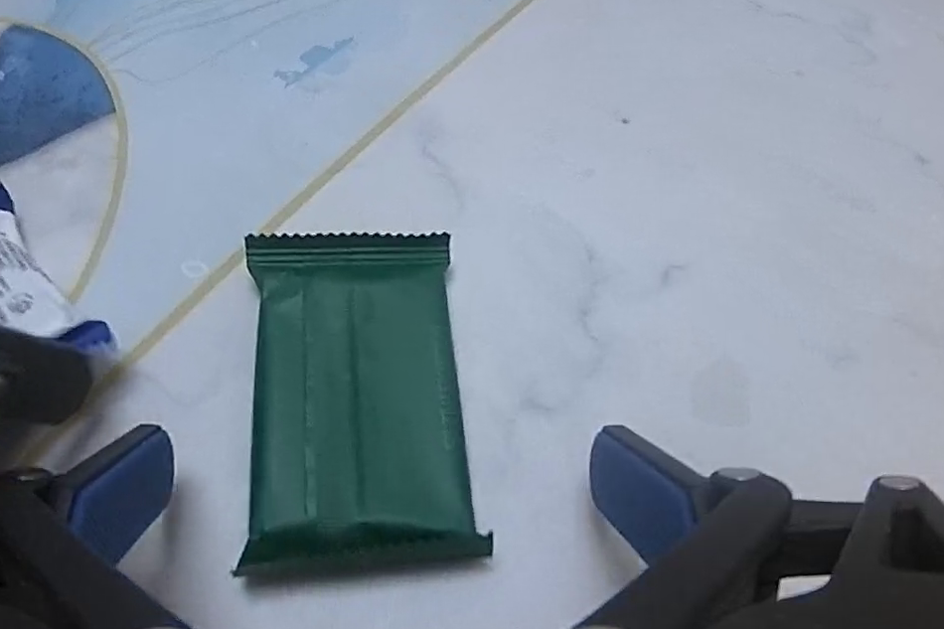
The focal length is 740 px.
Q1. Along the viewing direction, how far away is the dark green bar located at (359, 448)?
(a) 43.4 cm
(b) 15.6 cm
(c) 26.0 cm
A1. (b)

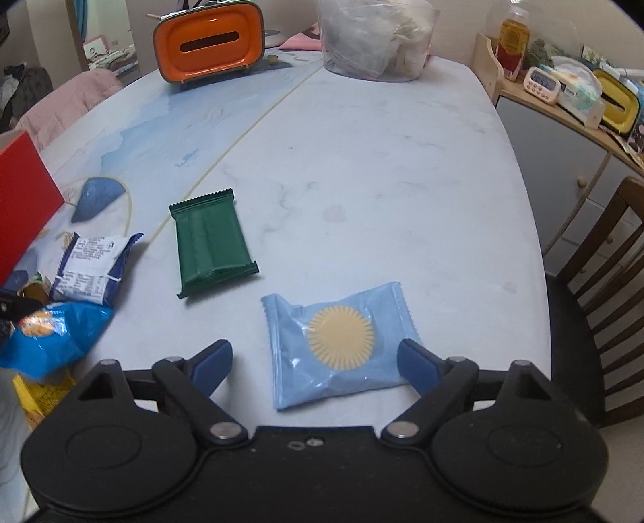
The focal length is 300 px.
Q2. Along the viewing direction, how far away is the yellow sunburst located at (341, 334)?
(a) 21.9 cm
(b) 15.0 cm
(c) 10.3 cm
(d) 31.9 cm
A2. (b)

